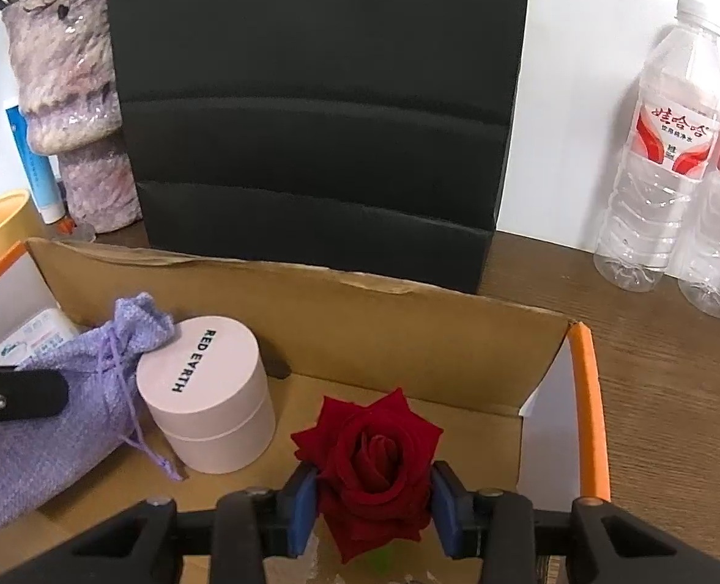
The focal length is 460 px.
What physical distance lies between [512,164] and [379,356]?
21.0cm

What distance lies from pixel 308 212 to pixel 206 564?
0.20 meters

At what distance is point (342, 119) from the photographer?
0.742 feet

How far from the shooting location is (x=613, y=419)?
21.6 cm

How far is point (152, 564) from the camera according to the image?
0.06 meters

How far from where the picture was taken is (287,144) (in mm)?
246

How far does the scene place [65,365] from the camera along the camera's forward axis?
0.518 ft

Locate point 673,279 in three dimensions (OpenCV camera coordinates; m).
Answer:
(0.264, -0.021, 0.321)

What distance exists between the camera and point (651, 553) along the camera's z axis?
60mm

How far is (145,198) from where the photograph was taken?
308 mm

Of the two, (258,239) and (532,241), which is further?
(532,241)

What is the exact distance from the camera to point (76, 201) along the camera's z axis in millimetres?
355

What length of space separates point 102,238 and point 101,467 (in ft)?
0.82

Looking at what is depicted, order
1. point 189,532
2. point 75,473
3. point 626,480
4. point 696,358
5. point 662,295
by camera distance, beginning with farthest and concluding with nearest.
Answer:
point 662,295, point 696,358, point 626,480, point 75,473, point 189,532

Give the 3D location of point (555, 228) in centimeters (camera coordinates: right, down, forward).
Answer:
(16.1, -5.7, 35.3)

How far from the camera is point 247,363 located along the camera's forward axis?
17.9 cm

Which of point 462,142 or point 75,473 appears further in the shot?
point 462,142

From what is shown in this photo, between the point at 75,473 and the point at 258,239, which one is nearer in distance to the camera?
the point at 75,473

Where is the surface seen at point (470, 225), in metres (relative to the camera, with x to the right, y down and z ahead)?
(0.059, -0.037, 0.239)

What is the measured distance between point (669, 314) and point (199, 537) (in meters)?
0.34

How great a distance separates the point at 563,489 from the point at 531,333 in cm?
7.0

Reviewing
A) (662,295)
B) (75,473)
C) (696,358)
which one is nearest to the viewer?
(75,473)

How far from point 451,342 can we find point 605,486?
9.8 cm
